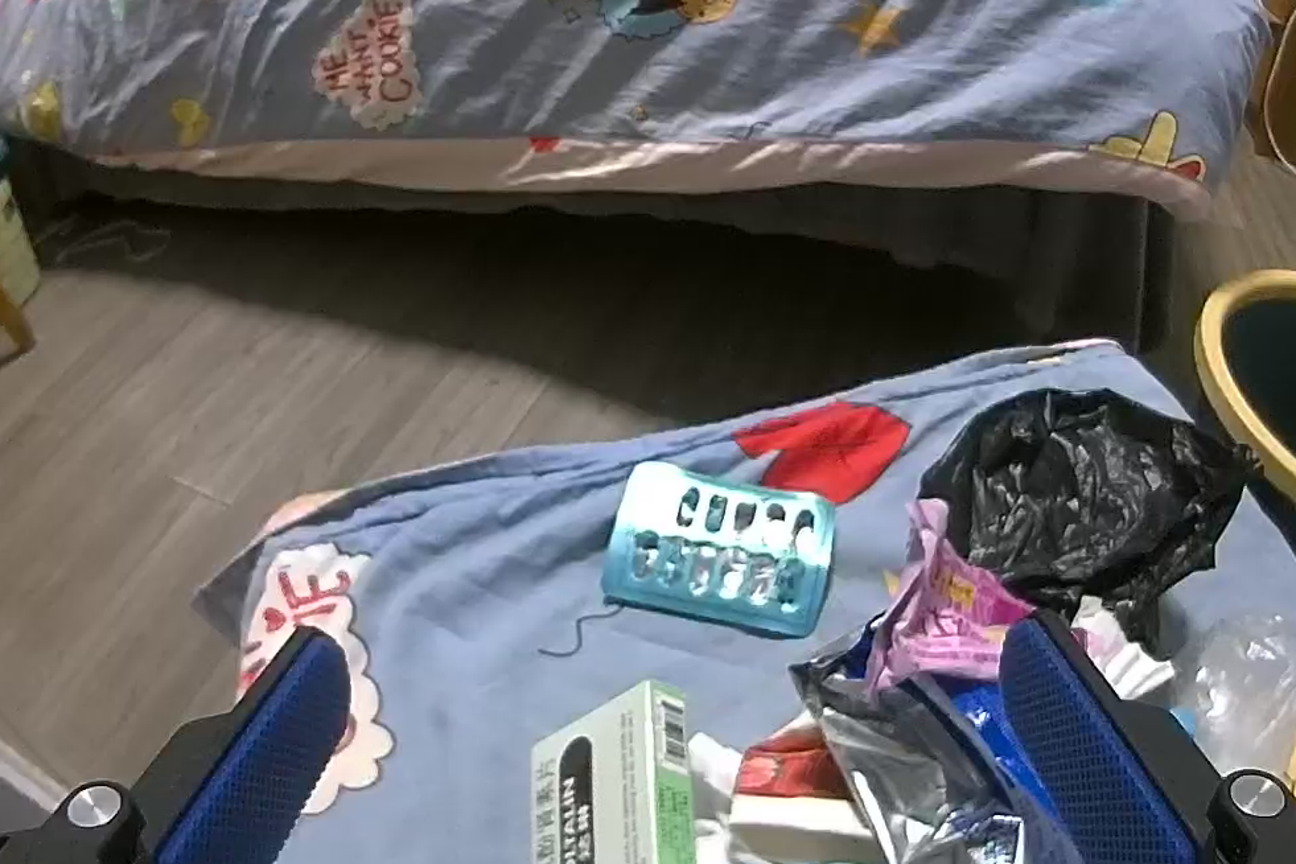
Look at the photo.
> What's the distance to the teal blister tray from the camera position?
363 mm.
> depth of the black plastic bag
329 mm.
> how long is the thing, the teal blister tray
99 mm.
